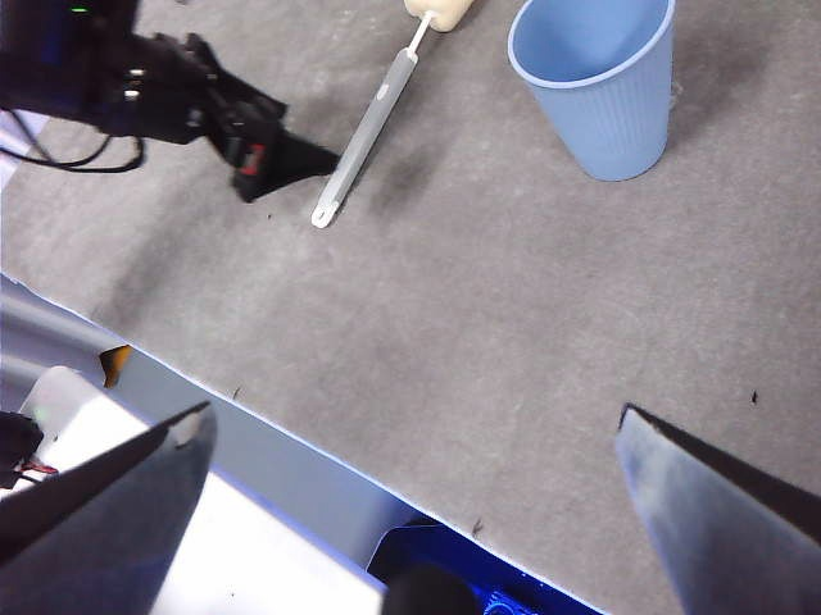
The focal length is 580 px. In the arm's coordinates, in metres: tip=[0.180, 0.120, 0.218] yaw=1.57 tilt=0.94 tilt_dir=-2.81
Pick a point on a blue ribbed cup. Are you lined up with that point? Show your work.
Blue ribbed cup: at (594, 58)
Going straight down, the gripper lands at: (581, 532)
Gap right in the image ≈ 0.053 m
Gap up in the image ≈ 0.245 m
Image right, in the arm's axes = (cos(yaw), sin(yaw)) = (cos(1.57), sin(1.57)) = (0.001, 1.000)
Image up, in the arm's axes = (-sin(yaw), cos(yaw)) = (-1.000, 0.001)
Move = gap right × image right + gap up × image up = 0.053 × (0.001, 1.000) + 0.245 × (-1.000, 0.001) = (-0.245, 0.053) m
Target = tip + move = (0.180, 0.120) + (-0.245, 0.053) = (-0.065, 0.173) m
Length of the move = √((-0.245)² + 0.053²) = 0.251 m
Lined up (within 0.02 m)? 0.251 ≥ 0.02, so no
